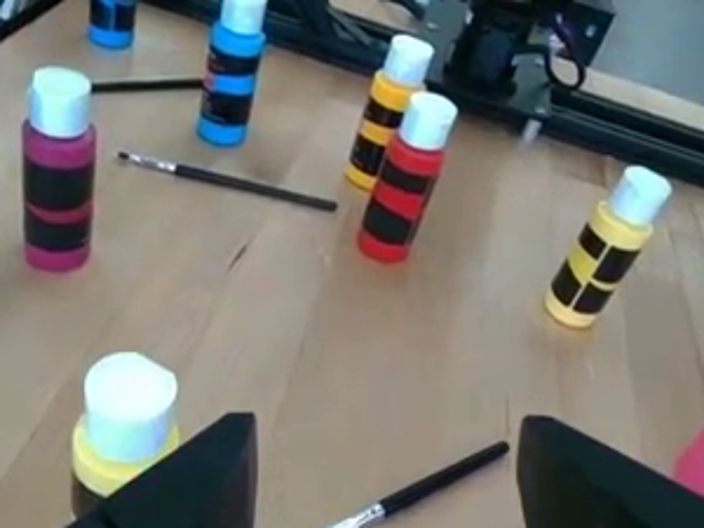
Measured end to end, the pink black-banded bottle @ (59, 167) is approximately 4 in.
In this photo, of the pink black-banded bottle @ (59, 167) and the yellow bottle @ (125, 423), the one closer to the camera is the yellow bottle.
